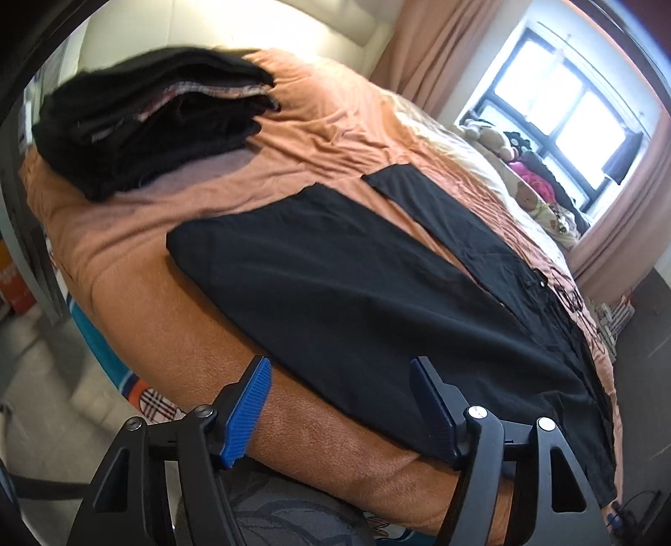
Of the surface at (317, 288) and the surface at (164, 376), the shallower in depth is the surface at (164, 376).
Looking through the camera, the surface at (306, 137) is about 44 cm away.
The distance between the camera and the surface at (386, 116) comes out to 74 cm.
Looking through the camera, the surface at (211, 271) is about 17 cm away.
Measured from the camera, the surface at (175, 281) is 16 cm away.
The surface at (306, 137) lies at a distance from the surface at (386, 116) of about 49 cm.
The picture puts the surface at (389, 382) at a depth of 17 cm.
